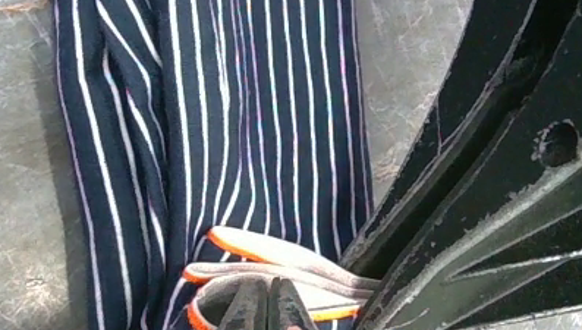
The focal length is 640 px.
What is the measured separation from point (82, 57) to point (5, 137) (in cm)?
2.5

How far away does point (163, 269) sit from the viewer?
147 mm

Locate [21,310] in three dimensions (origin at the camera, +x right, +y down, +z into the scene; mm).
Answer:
(-59, 31, 133)

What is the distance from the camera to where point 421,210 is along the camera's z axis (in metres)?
0.152

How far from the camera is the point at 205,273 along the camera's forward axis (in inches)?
5.65

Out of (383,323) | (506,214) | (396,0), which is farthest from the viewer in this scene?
(396,0)

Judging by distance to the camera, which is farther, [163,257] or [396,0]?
[396,0]

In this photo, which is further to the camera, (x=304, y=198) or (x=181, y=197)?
(x=304, y=198)

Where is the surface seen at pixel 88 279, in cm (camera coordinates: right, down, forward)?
(-4.6, 2.6, 14.2)

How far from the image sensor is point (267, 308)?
4.82 inches

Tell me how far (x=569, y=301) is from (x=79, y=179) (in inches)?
4.95

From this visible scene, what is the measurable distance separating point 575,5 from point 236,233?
0.088 meters

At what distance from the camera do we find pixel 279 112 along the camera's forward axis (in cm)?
18.3

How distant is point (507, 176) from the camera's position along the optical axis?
130 mm

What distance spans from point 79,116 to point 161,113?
1.9cm

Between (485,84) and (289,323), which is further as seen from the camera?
(485,84)

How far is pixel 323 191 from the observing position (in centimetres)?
18.8

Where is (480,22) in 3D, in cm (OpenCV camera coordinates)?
(4.1, -3.1, 14.1)

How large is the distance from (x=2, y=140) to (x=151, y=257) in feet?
0.137

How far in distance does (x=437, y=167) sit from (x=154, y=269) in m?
0.070

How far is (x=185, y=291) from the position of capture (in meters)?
0.143

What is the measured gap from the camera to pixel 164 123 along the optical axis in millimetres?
153

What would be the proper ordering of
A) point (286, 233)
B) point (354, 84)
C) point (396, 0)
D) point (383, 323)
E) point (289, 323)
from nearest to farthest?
point (289, 323) → point (383, 323) → point (286, 233) → point (354, 84) → point (396, 0)
